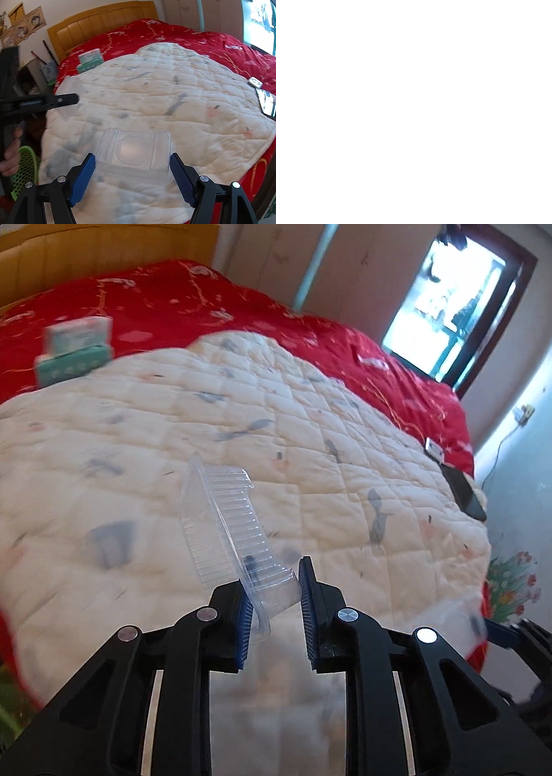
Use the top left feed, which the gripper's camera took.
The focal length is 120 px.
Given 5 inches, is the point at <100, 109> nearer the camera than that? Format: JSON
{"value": false}
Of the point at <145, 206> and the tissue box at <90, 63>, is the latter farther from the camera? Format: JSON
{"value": true}
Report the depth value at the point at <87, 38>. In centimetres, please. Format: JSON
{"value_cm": 145.2}
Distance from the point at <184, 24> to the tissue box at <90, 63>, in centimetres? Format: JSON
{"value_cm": 193.7}
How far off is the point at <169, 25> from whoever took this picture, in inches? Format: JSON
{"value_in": 51.6}
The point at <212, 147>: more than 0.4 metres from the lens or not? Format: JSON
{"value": false}
